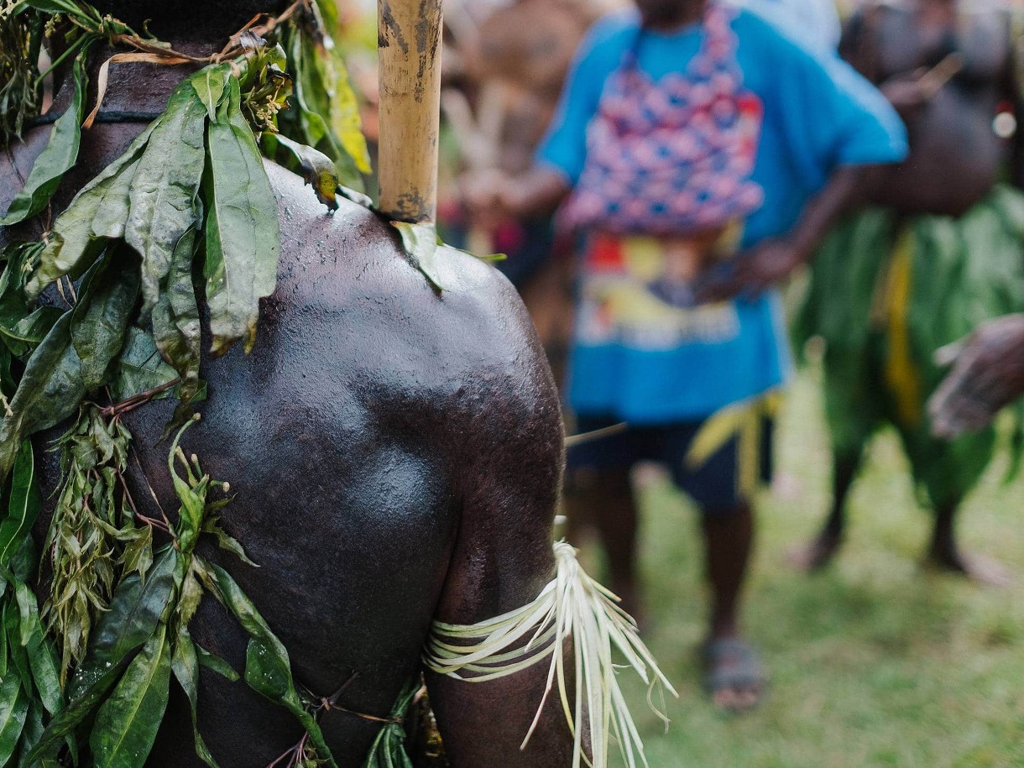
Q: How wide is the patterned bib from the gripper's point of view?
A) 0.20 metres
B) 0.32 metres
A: B
